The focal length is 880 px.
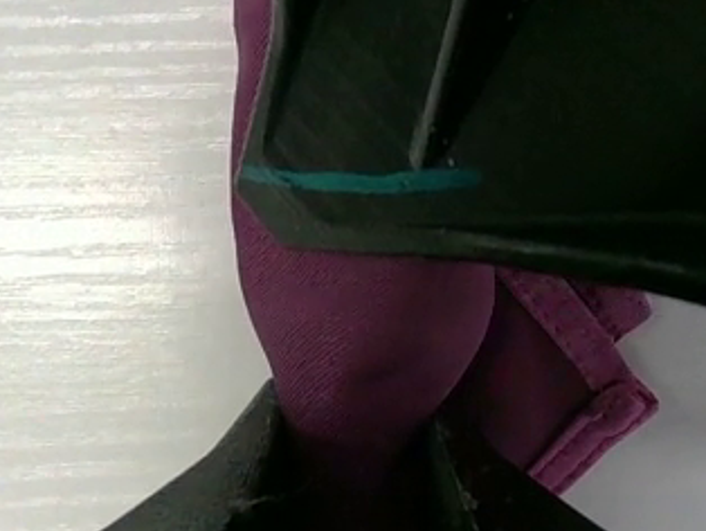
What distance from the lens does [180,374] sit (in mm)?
150

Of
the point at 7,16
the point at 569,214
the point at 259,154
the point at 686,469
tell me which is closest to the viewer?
the point at 569,214

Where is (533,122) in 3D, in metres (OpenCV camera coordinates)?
(0.016, -0.012, 0.077)

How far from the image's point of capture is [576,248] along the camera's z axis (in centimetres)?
7.4

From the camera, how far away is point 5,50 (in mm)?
137

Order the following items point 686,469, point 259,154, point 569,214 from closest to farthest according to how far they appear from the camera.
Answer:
point 569,214
point 259,154
point 686,469

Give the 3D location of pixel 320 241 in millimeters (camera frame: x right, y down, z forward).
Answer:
(-4, -3, 102)

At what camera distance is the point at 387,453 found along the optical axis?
12.4 centimetres

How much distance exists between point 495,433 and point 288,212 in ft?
0.221

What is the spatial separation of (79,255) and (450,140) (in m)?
0.081

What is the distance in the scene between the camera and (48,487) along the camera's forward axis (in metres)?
0.154

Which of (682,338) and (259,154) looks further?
(682,338)

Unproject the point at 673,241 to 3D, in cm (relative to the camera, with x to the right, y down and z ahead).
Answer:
(2.5, -0.2, 6.7)

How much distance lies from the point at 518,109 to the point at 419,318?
45 mm

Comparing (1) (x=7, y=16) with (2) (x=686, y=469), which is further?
(2) (x=686, y=469)

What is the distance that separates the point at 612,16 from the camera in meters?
0.068

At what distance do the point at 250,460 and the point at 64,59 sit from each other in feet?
0.231

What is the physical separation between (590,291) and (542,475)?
0.034m

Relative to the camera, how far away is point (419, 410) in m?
0.124

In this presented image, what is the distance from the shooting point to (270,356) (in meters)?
0.124

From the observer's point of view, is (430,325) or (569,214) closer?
(569,214)

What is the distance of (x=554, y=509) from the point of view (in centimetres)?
9.3

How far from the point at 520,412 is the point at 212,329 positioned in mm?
55
